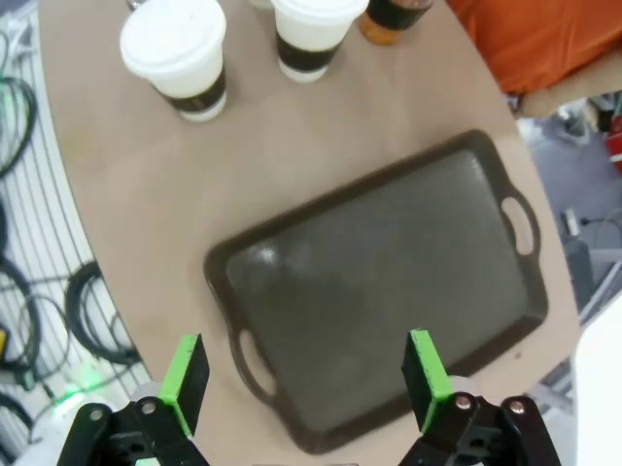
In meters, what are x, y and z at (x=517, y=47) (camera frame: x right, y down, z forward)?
(0.324, -0.306, 0.428)

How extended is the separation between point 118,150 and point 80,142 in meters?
0.06

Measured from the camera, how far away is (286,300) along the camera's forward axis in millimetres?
399

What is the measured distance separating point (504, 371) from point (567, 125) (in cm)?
157.8

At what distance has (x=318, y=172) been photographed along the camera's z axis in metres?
0.41

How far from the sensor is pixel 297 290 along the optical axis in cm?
40.0

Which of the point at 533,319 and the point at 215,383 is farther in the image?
the point at 533,319

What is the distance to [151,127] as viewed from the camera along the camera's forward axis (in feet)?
1.25

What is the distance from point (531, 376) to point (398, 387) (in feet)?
0.76

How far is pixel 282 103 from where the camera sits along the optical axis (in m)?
0.40

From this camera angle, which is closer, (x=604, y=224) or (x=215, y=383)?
(x=215, y=383)

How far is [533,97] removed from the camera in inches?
21.60

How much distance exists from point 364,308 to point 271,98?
0.28 m

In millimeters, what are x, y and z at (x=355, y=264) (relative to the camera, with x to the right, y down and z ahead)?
(50, 27, 408)

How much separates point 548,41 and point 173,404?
23.72 inches

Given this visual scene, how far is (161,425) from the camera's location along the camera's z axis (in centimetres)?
7.8

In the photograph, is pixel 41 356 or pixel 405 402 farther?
pixel 41 356

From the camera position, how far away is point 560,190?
145.3 centimetres

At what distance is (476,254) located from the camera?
427 mm

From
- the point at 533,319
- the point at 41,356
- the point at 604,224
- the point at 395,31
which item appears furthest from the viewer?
the point at 604,224

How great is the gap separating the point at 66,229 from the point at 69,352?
21.9 cm

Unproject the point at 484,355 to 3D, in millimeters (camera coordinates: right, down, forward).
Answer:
(232, 154, 417)

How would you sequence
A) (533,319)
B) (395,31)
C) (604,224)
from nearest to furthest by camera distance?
1. (395,31)
2. (533,319)
3. (604,224)
